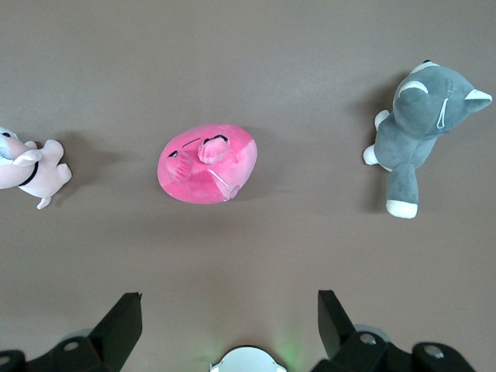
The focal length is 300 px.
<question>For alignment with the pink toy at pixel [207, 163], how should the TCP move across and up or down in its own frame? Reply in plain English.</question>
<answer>Shift 5.2 cm left and 6.2 cm up.</answer>
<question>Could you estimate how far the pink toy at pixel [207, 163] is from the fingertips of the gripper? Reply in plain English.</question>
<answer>31.8 cm from the fingertips.</answer>
